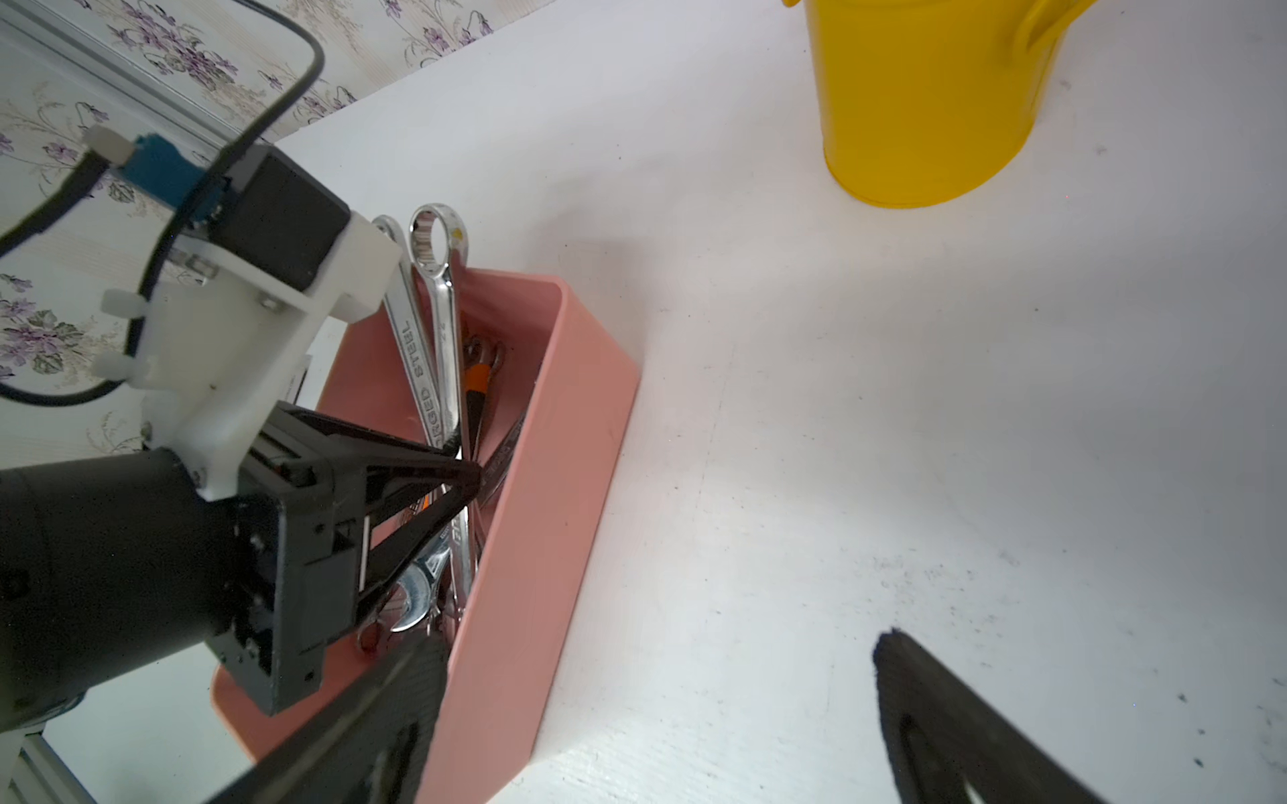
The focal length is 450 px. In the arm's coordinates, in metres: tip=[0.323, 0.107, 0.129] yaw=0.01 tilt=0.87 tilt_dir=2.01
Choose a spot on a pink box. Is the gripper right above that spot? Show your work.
Pink box: at (570, 378)
Where the gripper would land: (767, 603)
Error right in the image ≈ -0.069 m
Error up in the image ≈ 0.090 m
Image right, in the arm's axes = (cos(yaw), sin(yaw)) = (cos(0.01), sin(0.01)) = (1.000, 0.010)
Image up, in the arm's axes = (-sin(yaw), cos(yaw)) = (-0.010, 1.000)
Move = error right * image right + error up * image up = -0.069 * (1.000, 0.010) + 0.090 * (-0.010, 1.000) = (-0.070, 0.089) m
Goal = tip + move = (0.323, 0.107) + (-0.070, 0.089) = (0.253, 0.196) m
Distance to move = sqrt((-0.070)^2 + 0.089^2) = 0.113 m
Lined up (within 0.02 m)? 0.113 >= 0.02, so no
